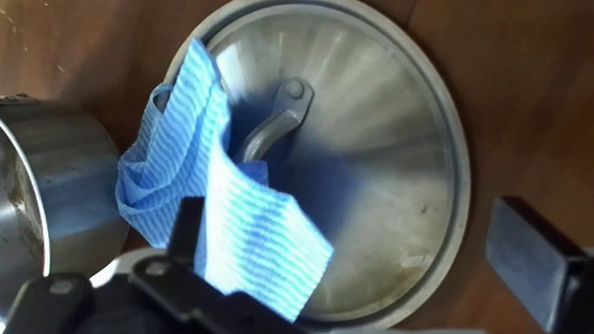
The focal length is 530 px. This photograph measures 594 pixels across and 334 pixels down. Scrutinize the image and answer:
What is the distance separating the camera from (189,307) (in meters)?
0.10

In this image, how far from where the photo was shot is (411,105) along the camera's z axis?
0.26 m

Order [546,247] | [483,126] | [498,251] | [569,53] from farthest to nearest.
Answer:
[483,126] > [569,53] > [498,251] > [546,247]

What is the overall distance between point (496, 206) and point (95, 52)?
0.30 metres

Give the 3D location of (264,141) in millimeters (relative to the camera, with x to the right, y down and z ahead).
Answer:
(-17, -13, 277)

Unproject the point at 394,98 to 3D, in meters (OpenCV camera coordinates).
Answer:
(0.047, -0.034, 0.263)

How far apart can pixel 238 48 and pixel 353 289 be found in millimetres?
150

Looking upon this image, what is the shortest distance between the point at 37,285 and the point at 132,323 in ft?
0.07

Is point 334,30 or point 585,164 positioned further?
point 334,30

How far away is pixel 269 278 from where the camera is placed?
0.783 ft

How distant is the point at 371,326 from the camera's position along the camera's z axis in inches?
11.40

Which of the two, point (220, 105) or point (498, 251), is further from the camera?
point (220, 105)

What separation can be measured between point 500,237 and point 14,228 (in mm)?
384

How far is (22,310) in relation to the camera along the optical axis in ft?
0.32

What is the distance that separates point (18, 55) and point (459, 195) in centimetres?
35.0

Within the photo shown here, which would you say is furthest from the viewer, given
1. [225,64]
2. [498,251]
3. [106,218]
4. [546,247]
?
[106,218]

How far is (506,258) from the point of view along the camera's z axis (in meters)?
0.16

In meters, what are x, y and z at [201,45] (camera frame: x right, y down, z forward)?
(-0.047, -0.060, 0.254)

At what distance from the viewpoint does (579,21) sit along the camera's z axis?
22.3 cm

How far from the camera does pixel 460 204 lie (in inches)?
10.10

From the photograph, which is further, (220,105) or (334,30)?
(334,30)

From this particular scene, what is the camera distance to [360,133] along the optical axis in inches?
10.86
